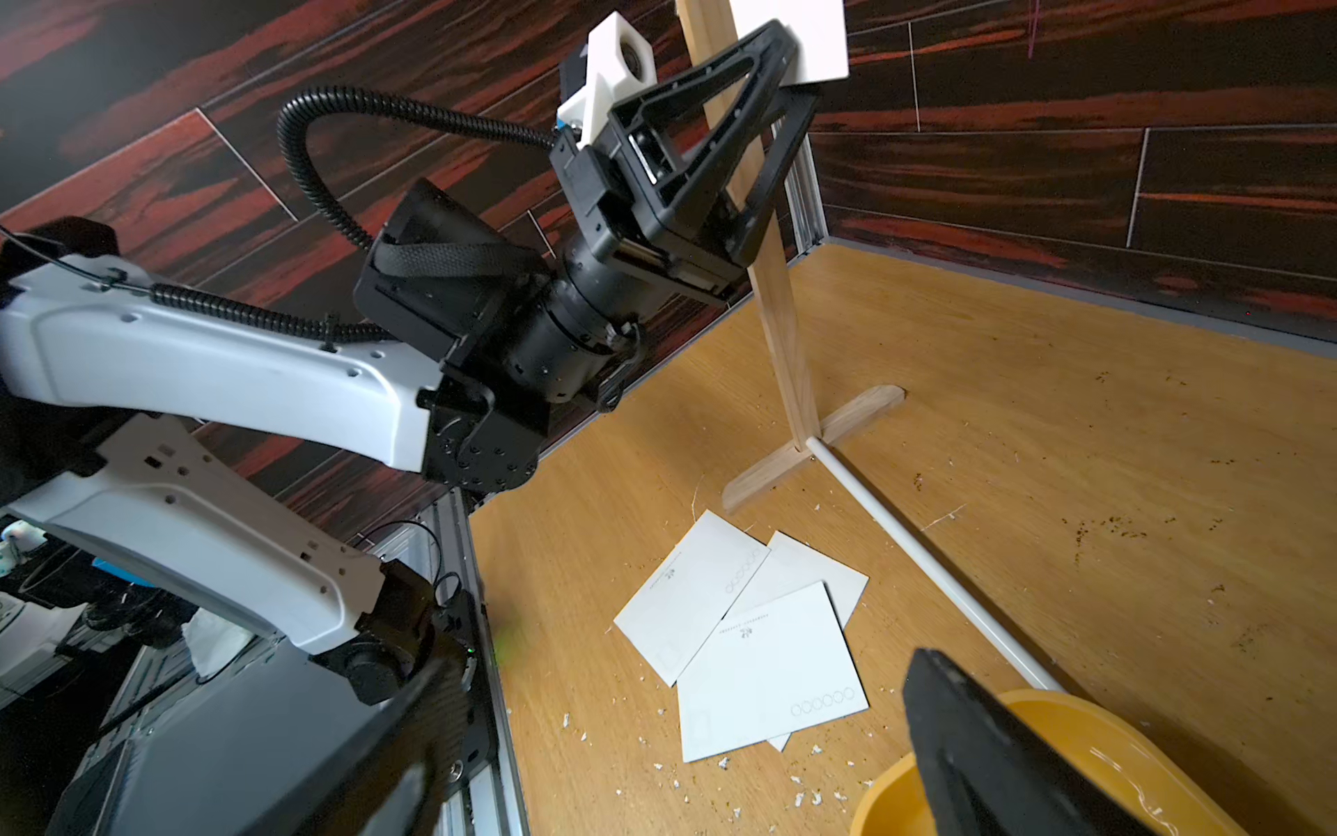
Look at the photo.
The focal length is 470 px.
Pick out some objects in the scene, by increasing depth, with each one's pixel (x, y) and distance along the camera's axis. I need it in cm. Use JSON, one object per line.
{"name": "yellow plastic bowl", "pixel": [1111, 754], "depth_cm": 24.7}
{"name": "white rod", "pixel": [1012, 650], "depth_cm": 31.5}

